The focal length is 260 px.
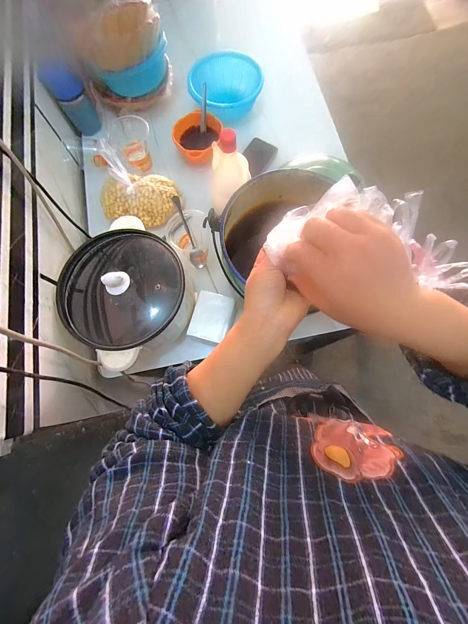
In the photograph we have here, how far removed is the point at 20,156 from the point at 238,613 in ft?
2.264

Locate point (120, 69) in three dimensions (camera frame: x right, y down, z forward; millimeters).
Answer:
(-259, -554, 603)

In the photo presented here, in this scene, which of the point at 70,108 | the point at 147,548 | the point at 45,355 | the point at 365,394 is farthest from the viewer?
the point at 365,394

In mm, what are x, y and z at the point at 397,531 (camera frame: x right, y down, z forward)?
(97, 130, 156)

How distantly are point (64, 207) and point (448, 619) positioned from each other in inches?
30.40

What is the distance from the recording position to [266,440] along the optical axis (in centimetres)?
23.9

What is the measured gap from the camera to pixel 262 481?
0.645 ft

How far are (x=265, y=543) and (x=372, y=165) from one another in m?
2.277

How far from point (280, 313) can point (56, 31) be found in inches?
34.61

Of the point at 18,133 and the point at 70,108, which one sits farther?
the point at 70,108

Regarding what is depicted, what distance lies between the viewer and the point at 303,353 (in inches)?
50.67

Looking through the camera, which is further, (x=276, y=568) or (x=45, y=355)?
(x=45, y=355)

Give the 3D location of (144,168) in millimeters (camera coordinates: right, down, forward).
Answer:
(-224, -357, 656)

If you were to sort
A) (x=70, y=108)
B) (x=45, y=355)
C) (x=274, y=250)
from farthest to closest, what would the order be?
(x=70, y=108) > (x=45, y=355) > (x=274, y=250)

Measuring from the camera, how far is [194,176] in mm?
716

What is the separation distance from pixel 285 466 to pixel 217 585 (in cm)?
9.4

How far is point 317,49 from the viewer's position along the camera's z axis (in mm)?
1860

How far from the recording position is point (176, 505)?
16.9 cm

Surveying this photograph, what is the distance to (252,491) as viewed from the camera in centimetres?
18.3

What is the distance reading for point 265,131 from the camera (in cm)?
78.2

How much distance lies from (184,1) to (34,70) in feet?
2.221

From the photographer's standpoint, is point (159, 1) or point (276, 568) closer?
point (276, 568)

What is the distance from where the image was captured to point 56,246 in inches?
20.93
